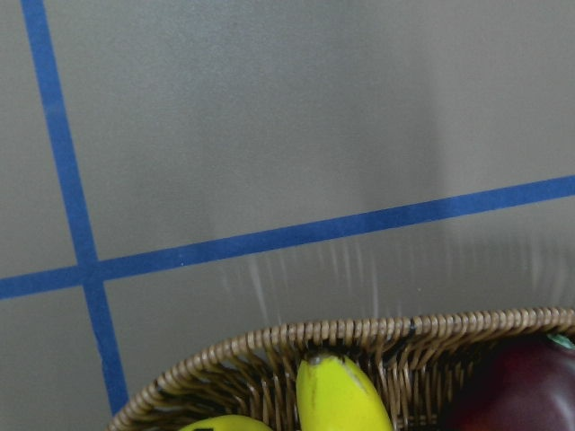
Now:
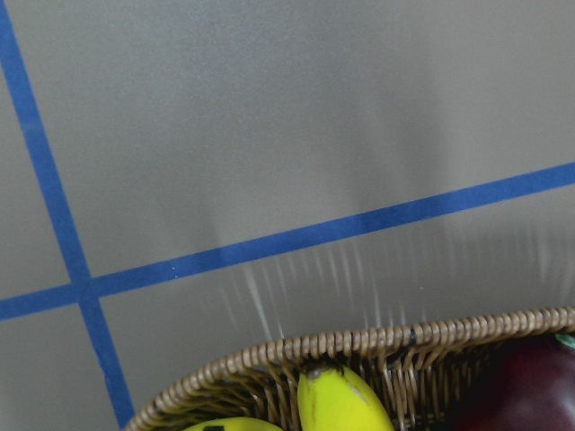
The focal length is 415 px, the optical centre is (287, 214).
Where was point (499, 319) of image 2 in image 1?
[495, 314]
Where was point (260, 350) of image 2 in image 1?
[265, 333]
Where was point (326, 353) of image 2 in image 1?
[328, 340]
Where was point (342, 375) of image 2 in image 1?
[343, 363]
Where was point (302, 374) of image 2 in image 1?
[303, 361]
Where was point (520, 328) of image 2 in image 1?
[514, 324]
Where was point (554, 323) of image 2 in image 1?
[546, 321]
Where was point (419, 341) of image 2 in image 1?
[418, 332]
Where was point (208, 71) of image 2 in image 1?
[229, 68]
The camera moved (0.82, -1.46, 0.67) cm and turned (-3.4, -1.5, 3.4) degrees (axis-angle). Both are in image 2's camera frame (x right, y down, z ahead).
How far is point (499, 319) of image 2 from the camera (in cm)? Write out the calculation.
Same point in image 1: (495, 314)
Lens distortion: small
Corrected for the turn = (495, 314) rotated by (3.4, 1.5, -3.4) degrees = (511, 277)
Disparity in y = 277 − 319 = -42 px
Pixels from centre = 277 − 214 = 63 px
Depth = (focal length × move down − pixels from centre × move ahead) ÷ disparity = (415 × (-1.46) − 63 × 0.67) ÷ (-42) = (-605.9 − 42.21) ÷ (-42) = -648.11 ÷ (-42) = 15.4 cm
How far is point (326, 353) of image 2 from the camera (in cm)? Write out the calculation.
Same point in image 1: (328, 340)
Lens distortion: small
Corrected for the turn = (328, 340) rotated by (3.4, 1.5, -3.4) degrees = (345, 311)
Disparity in y = 311 − 353 = -42 px
Pixels from centre = 311 − 214 = 97 px
Depth = (focal length × move down − pixels from centre × move ahead) ÷ disparity = (415 × (-1.46) − 97 × 0.67) ÷ (-42) = (-605.9 − 64.99) ÷ (-42) = -670.89 ÷ (-42) = 16.0 cm
